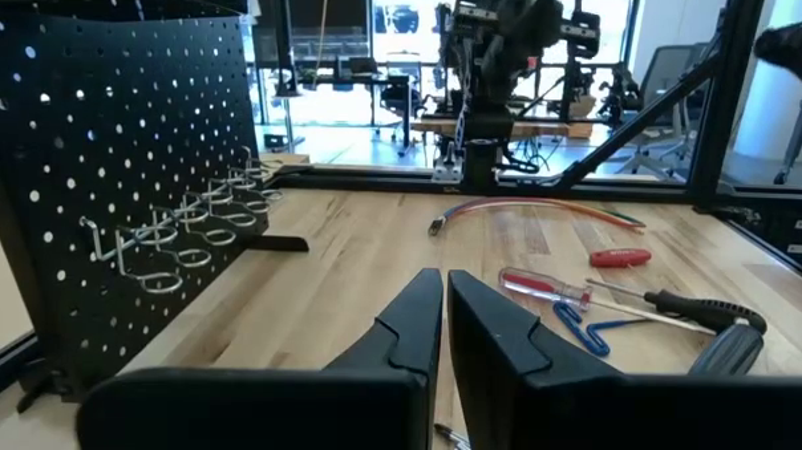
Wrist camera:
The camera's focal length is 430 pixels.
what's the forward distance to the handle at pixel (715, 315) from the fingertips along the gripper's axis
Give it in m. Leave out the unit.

0.252

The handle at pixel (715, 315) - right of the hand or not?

Yes

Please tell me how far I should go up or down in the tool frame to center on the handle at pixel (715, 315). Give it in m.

down: 0.170

